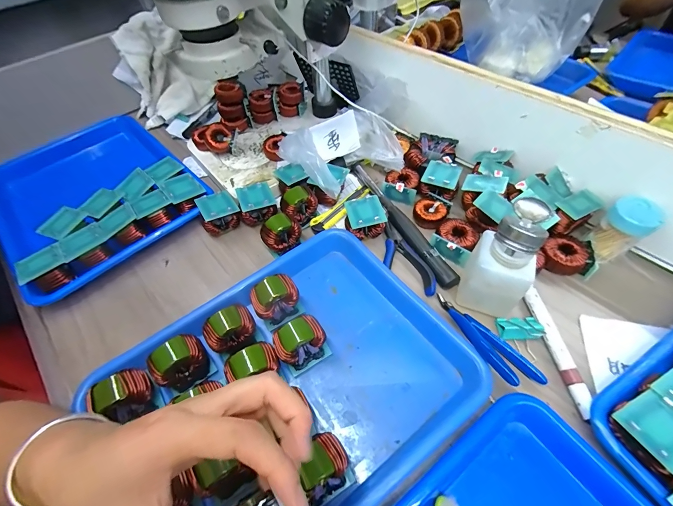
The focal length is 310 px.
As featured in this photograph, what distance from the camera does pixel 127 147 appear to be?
612mm

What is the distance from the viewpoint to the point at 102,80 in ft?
1.983

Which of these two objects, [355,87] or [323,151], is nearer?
[323,151]

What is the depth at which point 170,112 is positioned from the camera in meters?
0.592

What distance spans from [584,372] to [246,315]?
0.346m

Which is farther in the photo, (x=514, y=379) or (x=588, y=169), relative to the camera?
(x=588, y=169)

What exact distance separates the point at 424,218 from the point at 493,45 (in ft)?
1.237

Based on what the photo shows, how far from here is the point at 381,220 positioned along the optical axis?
384mm

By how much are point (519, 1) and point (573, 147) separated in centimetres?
31.7

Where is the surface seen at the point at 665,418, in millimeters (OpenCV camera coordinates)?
(258, 129, 245)

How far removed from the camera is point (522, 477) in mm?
259

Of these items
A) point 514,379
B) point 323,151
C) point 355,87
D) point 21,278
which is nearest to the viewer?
point 514,379

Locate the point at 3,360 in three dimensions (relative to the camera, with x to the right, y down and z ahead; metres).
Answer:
(-0.735, 0.237, 0.690)

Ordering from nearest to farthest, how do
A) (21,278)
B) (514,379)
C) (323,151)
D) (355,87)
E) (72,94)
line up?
(514,379) < (21,278) < (323,151) < (355,87) < (72,94)

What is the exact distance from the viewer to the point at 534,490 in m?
0.255

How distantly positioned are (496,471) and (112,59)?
2.681ft

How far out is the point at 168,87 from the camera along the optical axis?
61.3 cm

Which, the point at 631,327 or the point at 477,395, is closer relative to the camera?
the point at 477,395

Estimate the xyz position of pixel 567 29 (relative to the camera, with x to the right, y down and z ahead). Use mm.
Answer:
(404, -390, 546)

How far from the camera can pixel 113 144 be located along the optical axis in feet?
1.955

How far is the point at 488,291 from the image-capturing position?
31.8 cm

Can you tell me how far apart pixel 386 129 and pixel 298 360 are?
1.132ft

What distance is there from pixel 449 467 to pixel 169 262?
0.389 meters
